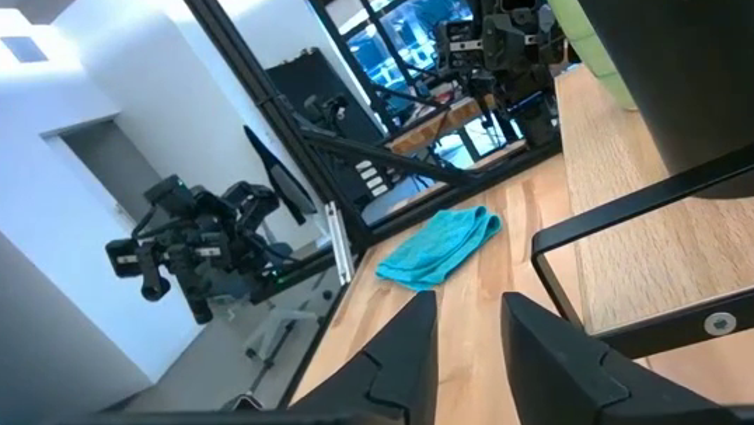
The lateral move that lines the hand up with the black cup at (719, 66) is 6.9 centimeters right.
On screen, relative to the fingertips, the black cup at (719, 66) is higher.
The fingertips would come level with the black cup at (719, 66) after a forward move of 4.1 centimeters.
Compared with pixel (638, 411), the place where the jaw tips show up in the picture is higher.
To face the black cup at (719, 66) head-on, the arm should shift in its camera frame up.
